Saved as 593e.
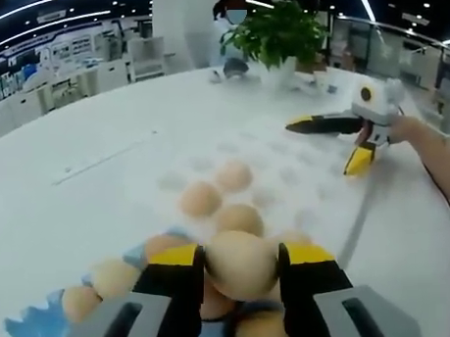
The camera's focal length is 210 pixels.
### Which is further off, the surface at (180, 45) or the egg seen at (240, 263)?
The surface at (180, 45).

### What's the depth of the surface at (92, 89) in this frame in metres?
About 2.23 metres.

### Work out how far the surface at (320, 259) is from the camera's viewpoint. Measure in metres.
About 0.08 metres.

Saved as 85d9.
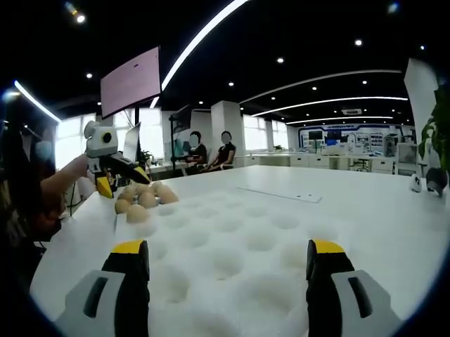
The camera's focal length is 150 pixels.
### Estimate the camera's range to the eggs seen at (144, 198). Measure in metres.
About 0.27 metres.

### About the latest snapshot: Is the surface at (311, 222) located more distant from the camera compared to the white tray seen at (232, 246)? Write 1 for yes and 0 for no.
1

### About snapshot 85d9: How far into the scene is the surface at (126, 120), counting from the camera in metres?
About 3.88 metres.

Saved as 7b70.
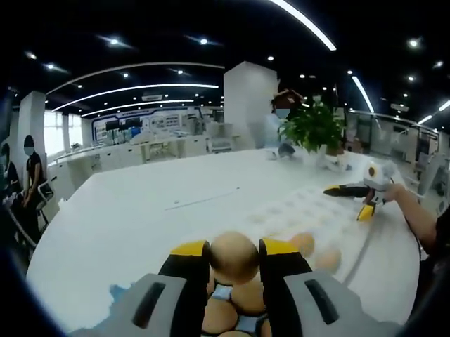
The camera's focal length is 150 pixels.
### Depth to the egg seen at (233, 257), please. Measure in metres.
About 0.09 metres.

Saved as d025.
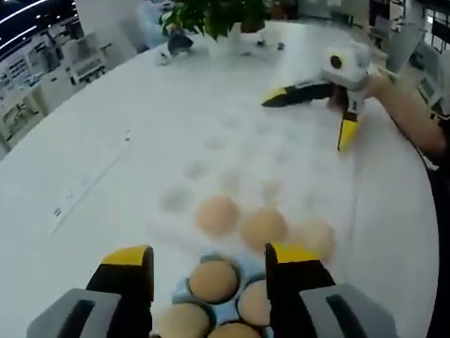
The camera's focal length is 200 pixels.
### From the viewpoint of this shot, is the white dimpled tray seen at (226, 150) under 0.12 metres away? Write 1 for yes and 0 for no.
0

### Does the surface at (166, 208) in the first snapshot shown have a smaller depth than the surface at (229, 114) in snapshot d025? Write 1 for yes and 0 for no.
1

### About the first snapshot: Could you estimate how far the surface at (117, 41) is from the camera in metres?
About 2.47 metres.

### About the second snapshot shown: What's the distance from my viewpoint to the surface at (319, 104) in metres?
About 4.58 metres.

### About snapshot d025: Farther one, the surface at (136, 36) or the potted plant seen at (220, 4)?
The surface at (136, 36).

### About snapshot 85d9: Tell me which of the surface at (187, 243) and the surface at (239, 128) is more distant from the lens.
The surface at (239, 128).

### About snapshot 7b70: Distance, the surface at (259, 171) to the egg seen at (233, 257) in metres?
About 0.59 metres.

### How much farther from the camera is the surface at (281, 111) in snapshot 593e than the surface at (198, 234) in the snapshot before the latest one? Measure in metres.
0.23 metres.

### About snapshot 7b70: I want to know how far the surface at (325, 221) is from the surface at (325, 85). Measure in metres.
About 5.05 metres.

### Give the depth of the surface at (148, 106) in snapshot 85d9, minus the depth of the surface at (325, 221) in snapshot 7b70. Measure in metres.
3.84 metres.

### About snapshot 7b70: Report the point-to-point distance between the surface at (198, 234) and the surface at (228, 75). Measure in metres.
About 4.21 metres.

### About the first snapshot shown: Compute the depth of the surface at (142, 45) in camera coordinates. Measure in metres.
About 2.31 metres.

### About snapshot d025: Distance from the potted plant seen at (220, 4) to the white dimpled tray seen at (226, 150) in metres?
About 0.50 metres.

